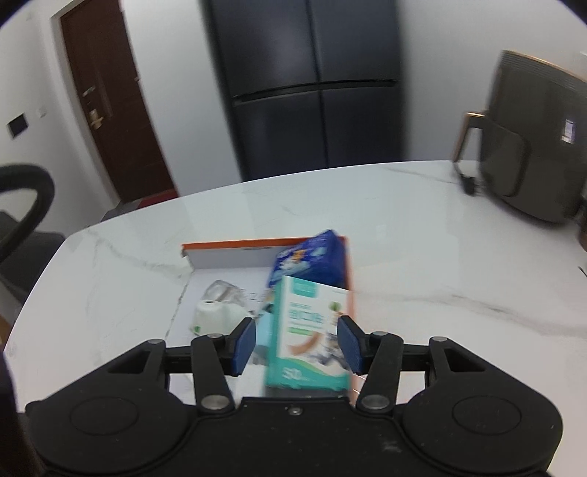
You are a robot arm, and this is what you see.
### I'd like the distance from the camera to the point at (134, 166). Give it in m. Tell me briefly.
The range from the camera to the point at (134, 166) is 2.037 m.

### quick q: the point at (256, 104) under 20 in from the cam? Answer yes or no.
no

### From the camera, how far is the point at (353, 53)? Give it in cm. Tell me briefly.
The point at (353, 53) appears at a camera distance of 97.0 cm.

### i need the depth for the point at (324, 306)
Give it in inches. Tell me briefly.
From the lens, the point at (324, 306) is about 9.8 in away.

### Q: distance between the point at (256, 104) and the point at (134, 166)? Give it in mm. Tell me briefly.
The straight-line distance between the point at (256, 104) and the point at (134, 166) is 1560 mm.

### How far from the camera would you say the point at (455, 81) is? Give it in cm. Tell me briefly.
The distance from the camera to the point at (455, 81) is 72.7 cm.

